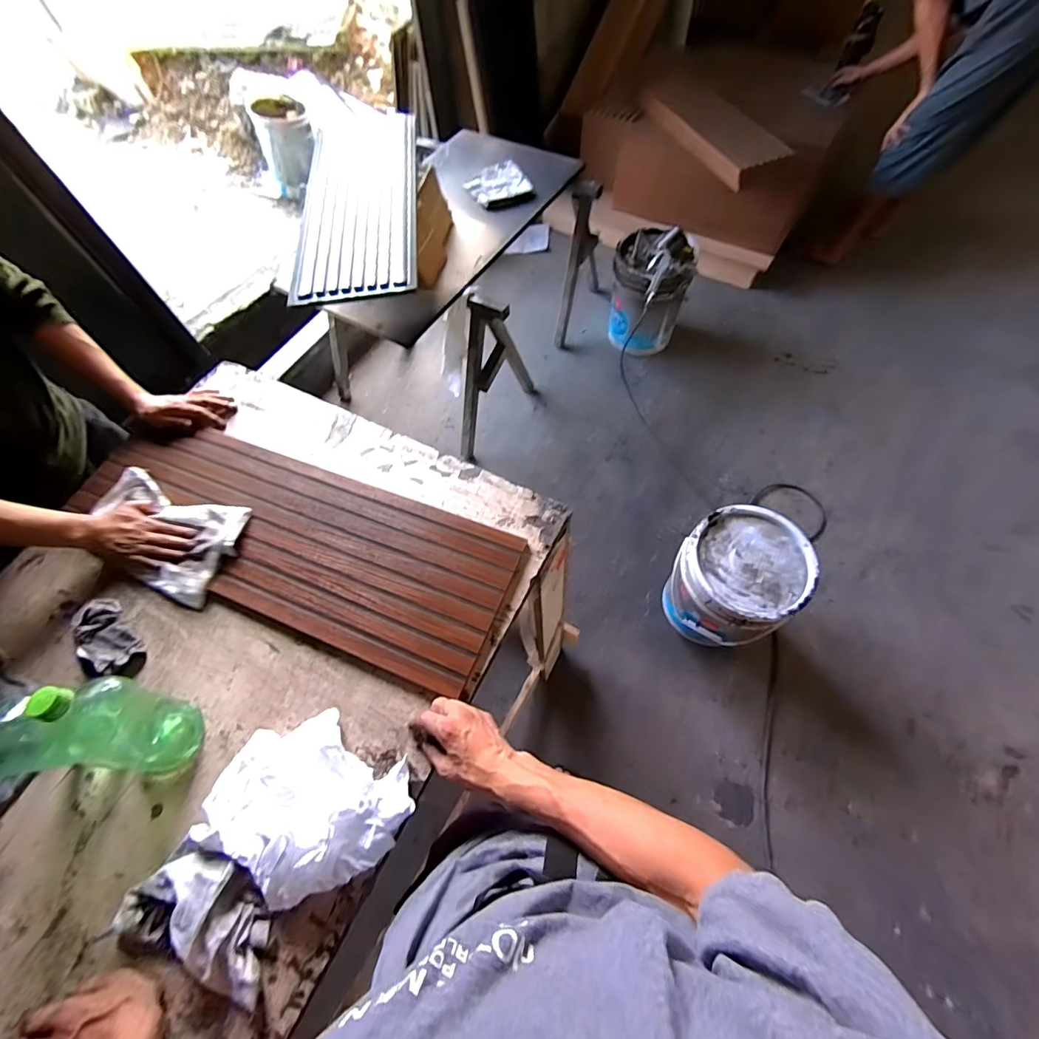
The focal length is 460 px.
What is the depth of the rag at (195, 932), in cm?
50.3
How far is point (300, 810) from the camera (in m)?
0.512
